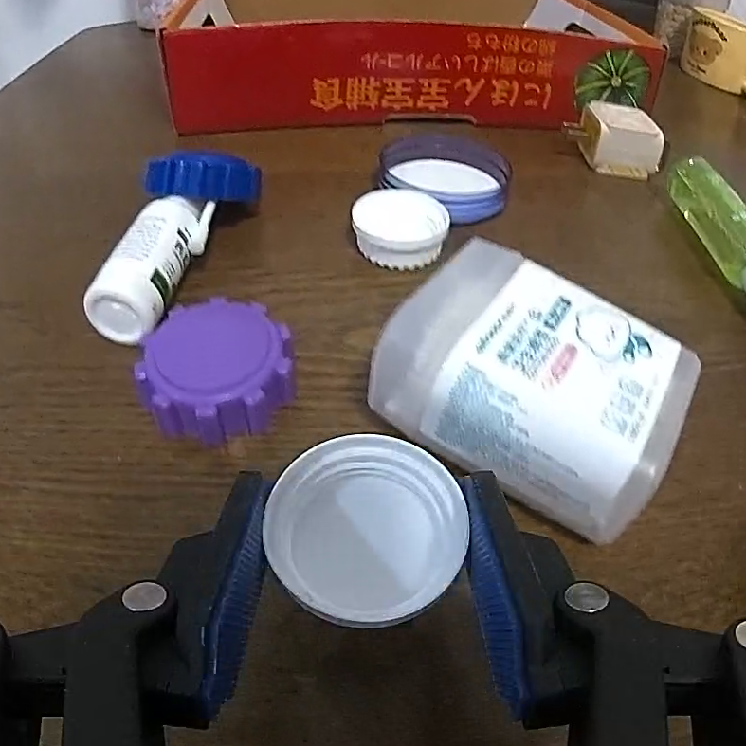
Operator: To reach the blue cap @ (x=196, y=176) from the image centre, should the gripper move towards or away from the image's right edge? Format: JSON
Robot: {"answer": "away from"}
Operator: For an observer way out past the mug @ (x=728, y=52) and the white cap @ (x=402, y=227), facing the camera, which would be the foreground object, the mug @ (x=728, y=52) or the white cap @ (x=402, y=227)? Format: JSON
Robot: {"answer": "the mug"}
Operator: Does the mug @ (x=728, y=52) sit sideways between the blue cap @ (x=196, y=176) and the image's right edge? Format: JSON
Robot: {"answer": "yes"}
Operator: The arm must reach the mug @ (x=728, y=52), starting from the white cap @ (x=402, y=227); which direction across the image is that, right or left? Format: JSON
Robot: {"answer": "right"}
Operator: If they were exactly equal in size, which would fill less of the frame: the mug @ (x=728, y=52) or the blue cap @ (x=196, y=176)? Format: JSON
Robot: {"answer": "the mug"}
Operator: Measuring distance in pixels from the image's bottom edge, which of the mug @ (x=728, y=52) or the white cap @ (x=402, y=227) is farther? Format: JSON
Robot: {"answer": "the mug"}
